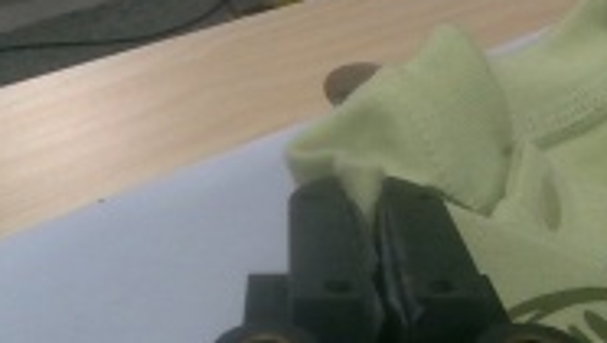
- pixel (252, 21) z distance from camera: 0.379 m
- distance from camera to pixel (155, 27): 1.517 m
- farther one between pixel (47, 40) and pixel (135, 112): pixel (47, 40)
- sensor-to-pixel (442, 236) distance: 0.095 m
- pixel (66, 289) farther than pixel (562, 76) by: 0.034 m
